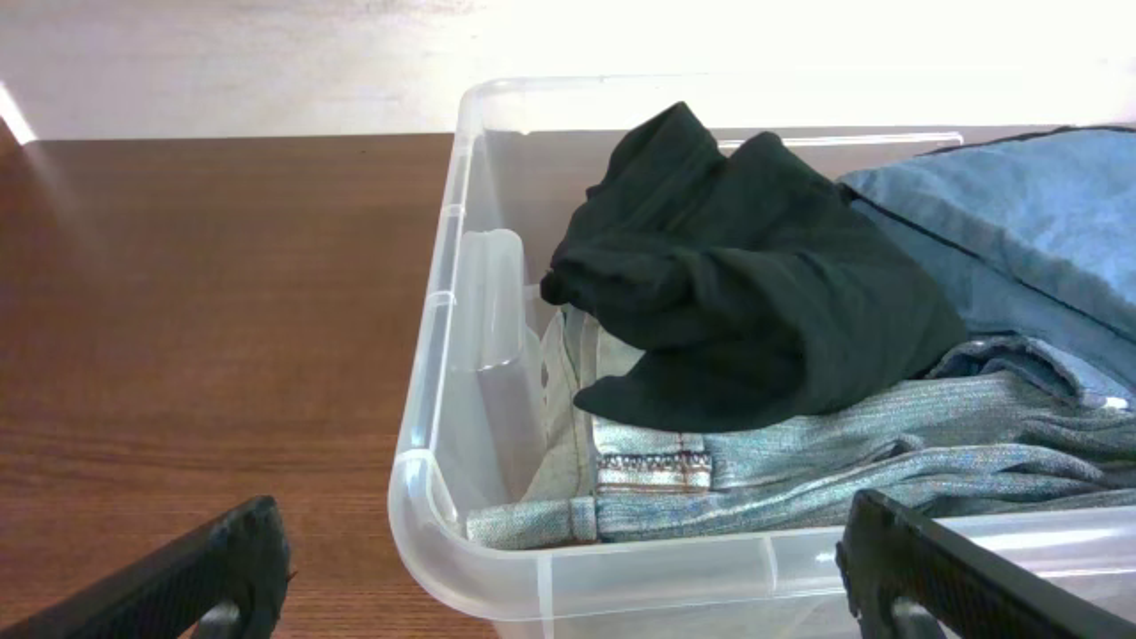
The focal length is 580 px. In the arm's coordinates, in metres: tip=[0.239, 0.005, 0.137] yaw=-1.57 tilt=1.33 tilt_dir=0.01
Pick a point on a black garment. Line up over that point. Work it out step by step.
Black garment: at (746, 283)
Where the gripper would land: below the picture
Error right in the picture ≈ 0.052 m
Error up in the picture ≈ 0.087 m
Picture right, in the arm's axes = (cos(yaw), sin(yaw)) = (cos(-1.57), sin(-1.57)) = (0.001, -1.000)
Picture up, in the arm's axes = (-sin(yaw), cos(yaw)) = (1.000, 0.001)
Move = error right · picture right + error up · picture up = 0.052 · (0.001, -1.000) + 0.087 · (1.000, 0.001) = (0.087, -0.052) m
New position = tip + move = (0.239, 0.005) + (0.087, -0.052) = (0.326, -0.047) m
Length of the move = √(0.087² + (-0.052)²) = 0.101 m
Lined up already (within 0.02 m)? 0.101 ≥ 0.02, so no
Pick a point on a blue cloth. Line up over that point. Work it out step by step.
Blue cloth: at (1012, 212)
Where the gripper would land: below the picture
Error right in the picture ≈ 0.158 m
Error up in the picture ≈ 0.131 m
Picture right, in the arm's axes = (cos(yaw), sin(yaw)) = (cos(-1.57), sin(-1.57)) = (0.001, -1.000)
Picture up, in the arm's axes = (-sin(yaw), cos(yaw)) = (1.000, 0.001)
Move = error right · picture right + error up · picture up = 0.158 · (0.001, -1.000) + 0.131 · (1.000, 0.001) = (0.131, -0.158) m
New position = tip + move = (0.239, 0.005) + (0.131, -0.158) = (0.370, -0.153) m
Length of the move = √(0.131² + (-0.158)²) = 0.205 m
Lined up already (within 0.02 m)? 0.205 ≥ 0.02, so no
